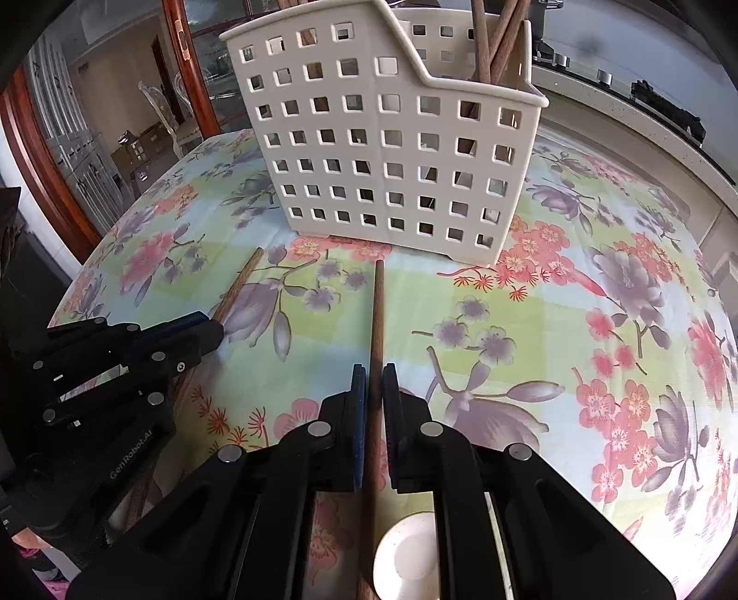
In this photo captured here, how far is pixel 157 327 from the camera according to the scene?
122 millimetres

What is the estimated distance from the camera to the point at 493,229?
5.42 inches

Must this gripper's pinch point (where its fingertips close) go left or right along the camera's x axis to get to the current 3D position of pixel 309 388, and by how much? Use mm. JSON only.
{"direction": "left", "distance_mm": 31}

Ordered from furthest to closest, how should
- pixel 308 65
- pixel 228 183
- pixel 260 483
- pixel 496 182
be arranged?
pixel 228 183 → pixel 496 182 → pixel 308 65 → pixel 260 483

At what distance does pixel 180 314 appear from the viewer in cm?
16.9

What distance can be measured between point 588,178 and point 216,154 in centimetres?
50.4

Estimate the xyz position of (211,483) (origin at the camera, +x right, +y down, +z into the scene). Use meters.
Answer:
(-0.040, 0.045, 0.053)

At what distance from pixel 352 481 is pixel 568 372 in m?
0.126

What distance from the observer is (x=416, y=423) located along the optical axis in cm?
8.3

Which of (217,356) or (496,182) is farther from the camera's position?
(217,356)

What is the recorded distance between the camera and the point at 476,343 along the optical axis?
0.139 meters

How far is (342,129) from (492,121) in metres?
0.069

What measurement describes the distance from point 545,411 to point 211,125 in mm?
1412

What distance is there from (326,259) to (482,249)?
97 millimetres

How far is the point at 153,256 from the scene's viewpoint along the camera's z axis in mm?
214

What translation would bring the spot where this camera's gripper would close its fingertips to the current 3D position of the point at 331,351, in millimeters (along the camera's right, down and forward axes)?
(-21, -13, 15)

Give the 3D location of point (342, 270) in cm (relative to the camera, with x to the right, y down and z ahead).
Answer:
(-1.8, -2.1, 17.5)

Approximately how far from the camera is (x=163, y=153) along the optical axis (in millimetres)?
2933

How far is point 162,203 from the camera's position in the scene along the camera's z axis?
0.280 meters

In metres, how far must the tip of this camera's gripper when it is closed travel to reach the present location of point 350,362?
0.018

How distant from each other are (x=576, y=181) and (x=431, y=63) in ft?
0.691

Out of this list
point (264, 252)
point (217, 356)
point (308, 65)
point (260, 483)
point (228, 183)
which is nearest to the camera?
point (260, 483)

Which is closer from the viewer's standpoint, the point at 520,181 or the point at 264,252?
the point at 520,181

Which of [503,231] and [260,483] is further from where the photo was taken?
[503,231]

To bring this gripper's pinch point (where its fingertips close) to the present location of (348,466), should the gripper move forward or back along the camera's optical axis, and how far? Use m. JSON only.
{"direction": "back", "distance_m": 0.062}

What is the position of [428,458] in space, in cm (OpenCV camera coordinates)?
(1.6, 4.3, 7.0)

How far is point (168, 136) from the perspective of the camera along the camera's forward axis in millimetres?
3346
